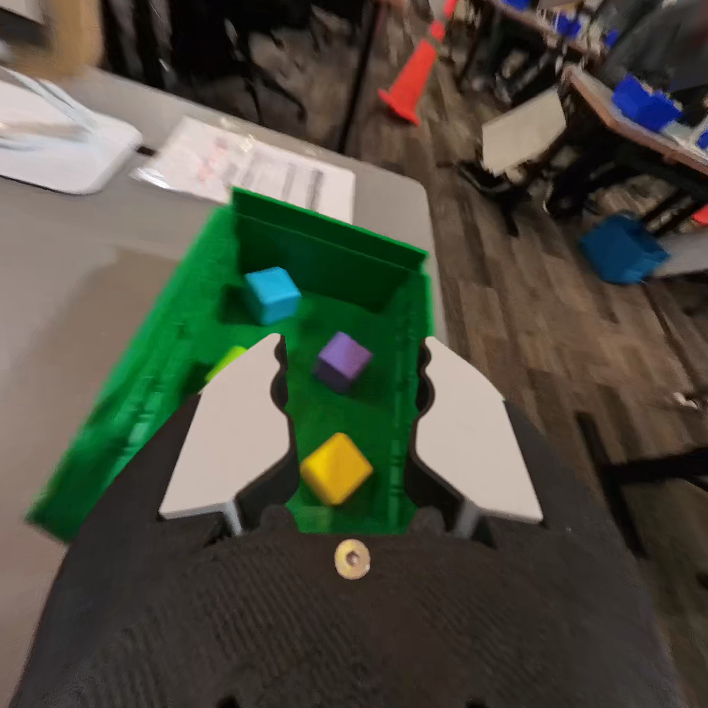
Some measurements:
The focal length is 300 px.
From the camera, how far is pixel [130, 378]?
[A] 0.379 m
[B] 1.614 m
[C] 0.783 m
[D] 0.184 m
D
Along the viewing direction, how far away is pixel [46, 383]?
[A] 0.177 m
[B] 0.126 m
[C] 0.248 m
C
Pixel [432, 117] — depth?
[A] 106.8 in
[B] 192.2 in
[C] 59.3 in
A
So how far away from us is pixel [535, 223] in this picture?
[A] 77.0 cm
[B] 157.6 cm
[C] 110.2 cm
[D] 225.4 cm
D
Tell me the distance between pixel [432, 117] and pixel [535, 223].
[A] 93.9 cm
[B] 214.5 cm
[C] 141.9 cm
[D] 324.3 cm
C
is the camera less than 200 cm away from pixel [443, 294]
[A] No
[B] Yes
B
